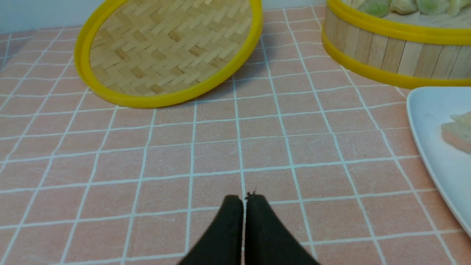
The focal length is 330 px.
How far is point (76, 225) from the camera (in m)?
0.275
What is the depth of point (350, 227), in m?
0.260
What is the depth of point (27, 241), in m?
0.266
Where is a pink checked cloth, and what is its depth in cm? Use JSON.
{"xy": [258, 147], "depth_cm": 33.2}
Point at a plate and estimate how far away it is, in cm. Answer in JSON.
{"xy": [434, 154], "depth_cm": 30.1}
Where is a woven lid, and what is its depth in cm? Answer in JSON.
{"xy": [169, 48], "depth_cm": 46.4}
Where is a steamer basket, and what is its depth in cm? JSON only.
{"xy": [390, 55], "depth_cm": 37.9}
